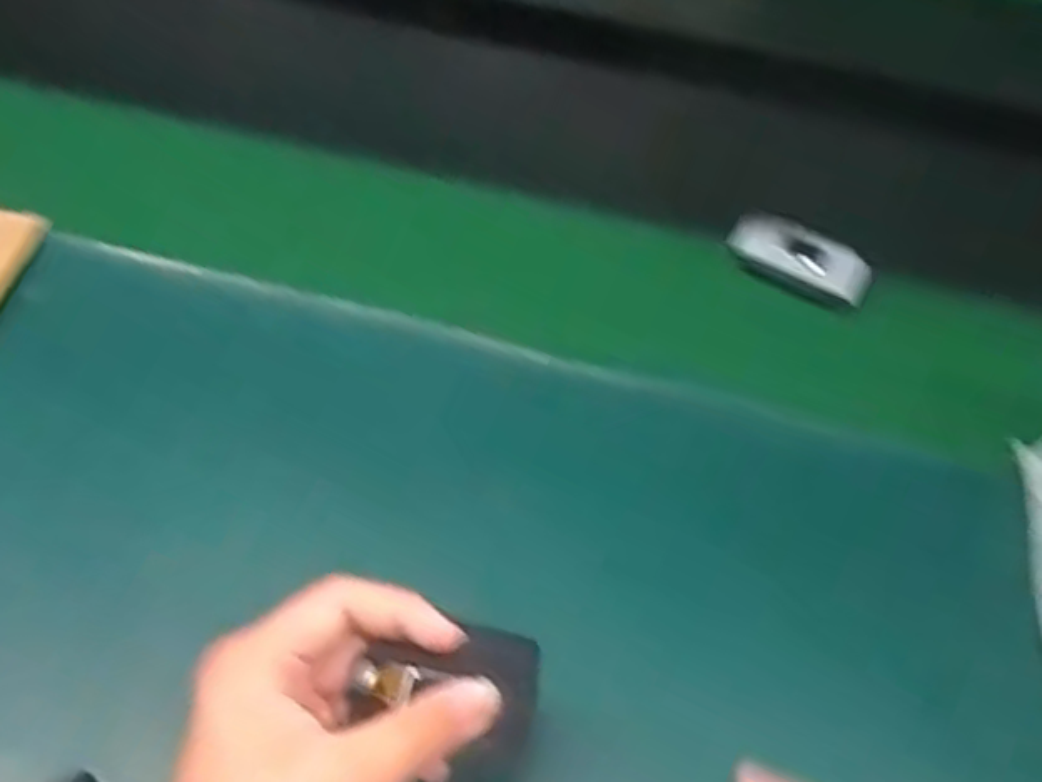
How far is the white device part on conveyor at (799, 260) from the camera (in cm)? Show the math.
Endpoints: (731, 229), (866, 292)
Actual span ≈ 9.1 cm
Apparent span = √((866 − 731)² + (292 − 229)²) = 149 px
Focal length ≈ 1010 px
Depth = focal length × actual span / apparent span = 1010 × 9.1 / 149 = 61.7 cm
